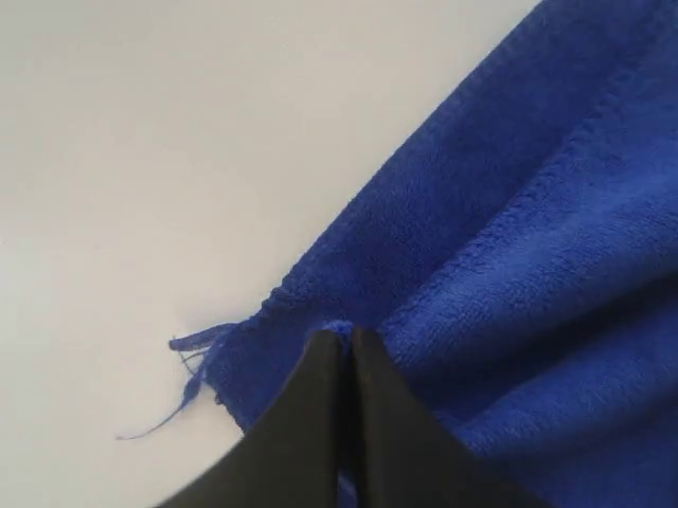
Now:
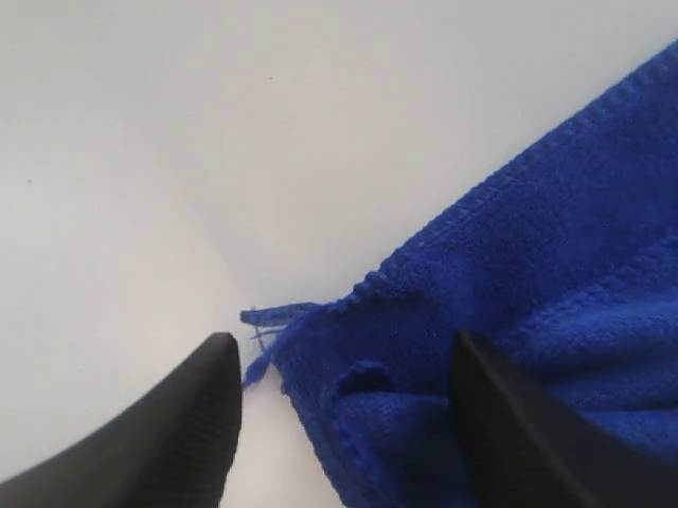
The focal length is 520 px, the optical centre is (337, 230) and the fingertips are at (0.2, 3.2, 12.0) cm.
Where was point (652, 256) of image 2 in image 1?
[498, 225]
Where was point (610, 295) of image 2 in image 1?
[472, 262]
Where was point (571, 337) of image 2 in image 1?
[444, 311]
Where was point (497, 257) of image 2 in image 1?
[376, 256]
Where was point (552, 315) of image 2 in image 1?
[425, 295]
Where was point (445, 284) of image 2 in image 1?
[337, 287]
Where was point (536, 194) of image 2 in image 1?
[394, 199]
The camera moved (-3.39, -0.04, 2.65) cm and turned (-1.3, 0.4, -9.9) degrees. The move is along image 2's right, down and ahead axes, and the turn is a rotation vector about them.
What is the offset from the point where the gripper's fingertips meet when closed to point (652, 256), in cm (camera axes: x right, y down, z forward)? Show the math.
In image 1: (498, 225)
Lens distortion: small
Without the rotation = (498, 225) rotated by (1.3, -0.4, 9.9) degrees = (494, 241)
Shift in x = 494 - 652 = -158 px
Pixels from centre = 494 - 337 = 157 px
Depth = (focal length * move right - pixels from centre * move ahead) / shift = (520 * (-3.39) - 157 * 2.65) / (-158) = (-1762.8 - 416.05) / (-158) = -2178.85 / (-158) = 13.8 cm
Right of the camera: about 8.2 cm
Down from the camera: about 0.7 cm
Offset = (right, down, depth) - fingertips = (8.2, 0.7, 13.8) - (0.2, 3.2, 12.0) = (8.0, -2.5, 1.8) cm
Between the fingers? no
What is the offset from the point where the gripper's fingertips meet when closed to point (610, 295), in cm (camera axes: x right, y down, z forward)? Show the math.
In image 1: (472, 262)
Lens distortion: small
Without the rotation = (472, 262) rotated by (1.3, -0.4, 9.9) degrees = (461, 273)
Shift in x = 461 - 610 = -149 px
Pixels from centre = 461 - 337 = 124 px
Depth = (focal length * move right - pixels from centre * move ahead) / shift = (520 * (-3.39) - 124 * 2.65) / (-149) = (-1762.8 - 328.6) / (-149) = -2091.4 / (-149) = 14.0 cm
Right of the camera = (x - centre x) * depth / focal length = (610 - 337) * 14.0 / 520 = 7.3 cm
Down from the camera = (y - centre y) * depth / focal length = (295 - 230) * 14.0 / 520 = 1.8 cm
Offset = (right, down, depth) - fingertips = (7.3, 1.8, 14.0) - (0.2, 3.2, 12.0) = (7.1, -1.4, 2.0) cm
Between the fingers? no
